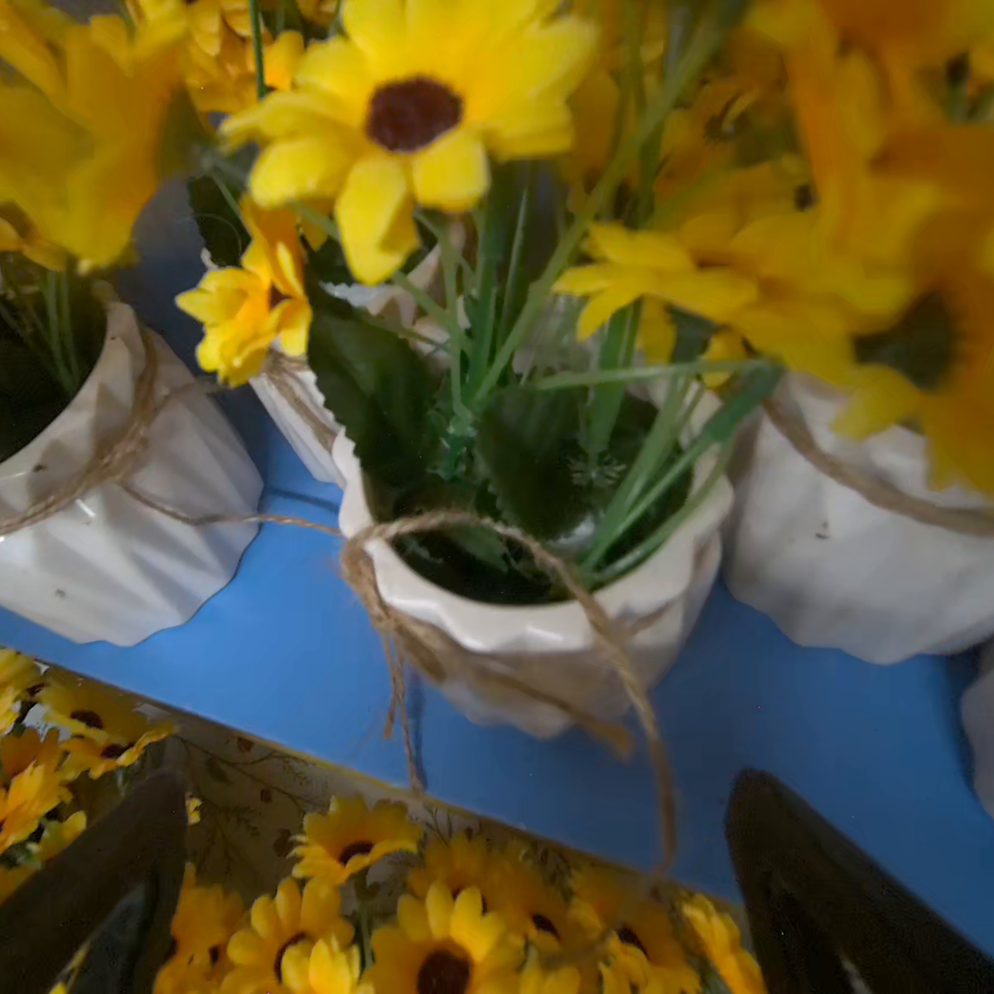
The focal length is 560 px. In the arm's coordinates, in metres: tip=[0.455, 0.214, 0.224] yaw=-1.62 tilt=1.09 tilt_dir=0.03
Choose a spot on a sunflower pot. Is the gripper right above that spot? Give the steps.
Sunflower pot: pixel (890, 574)
Where the gripper would land: (508, 848)
Offset right in the picture: about 0.091 m
Offset up in the picture: about 0.044 m
Picture right, in the arm's axes = (cos(yaw), sin(yaw)) = (cos(-1.62), sin(-1.62)) = (-0.049, -0.999)
Picture up, in the arm's axes = (-sin(yaw), cos(yaw)) = (0.999, -0.049)
Move = offset right * picture right + offset up * picture up = 0.091 * (-0.049, -0.999) + 0.044 * (0.999, -0.049) = (0.039, -0.093) m
Target = tip + move = (0.455, 0.214) + (0.039, -0.093) = (0.494, 0.121) m
Distance to move = sqrt(0.039^2 + (-0.093)^2) = 0.101 m
Lined up (within 0.02 m)? 0.101 >= 0.02, so no
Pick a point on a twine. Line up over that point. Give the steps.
Twine: pixel (957, 519)
Where the gripper would land: (508, 848)
Offset right in the picture: about 0.093 m
Offset up in the picture: about 0.043 m
Picture right, in the arm's axes = (cos(yaw), sin(yaw)) = (cos(-1.62), sin(-1.62)) = (-0.049, -0.999)
Picture up, in the arm's axes = (-sin(yaw), cos(yaw)) = (0.999, -0.049)
Move = offset right * picture right + offset up * picture up = 0.093 * (-0.049, -0.999) + 0.043 * (0.999, -0.049) = (0.038, -0.095) m
Target = tip + move = (0.455, 0.214) + (0.038, -0.095) = (0.493, 0.119) m
Distance to move = sqrt(0.038^2 + (-0.095)^2) = 0.102 m
Lined up already (within 0.02 m)? 0.102 >= 0.02, so no
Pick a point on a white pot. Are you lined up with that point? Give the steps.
White pot: pixel (106, 571)
Where the gripper would land: (508, 848)
Offset right in the picture: about -0.113 m
Offset up in the picture: about 0.063 m
Picture right, in the arm's axes = (cos(yaw), sin(yaw)) = (cos(-1.62), sin(-1.62)) = (-0.049, -0.999)
Picture up, in the arm's axes = (-sin(yaw), cos(yaw)) = (0.999, -0.049)
Move = offset right * picture right + offset up * picture up = -0.113 * (-0.049, -0.999) + 0.063 * (0.999, -0.049) = (0.068, 0.110) m
Target = tip + move = (0.455, 0.214) + (0.068, 0.110) = (0.523, 0.324) m
Distance to move = sqrt(0.068^2 + 0.110^2) = 0.129 m
Lined up (within 0.02 m)? 0.129 >= 0.02, so no
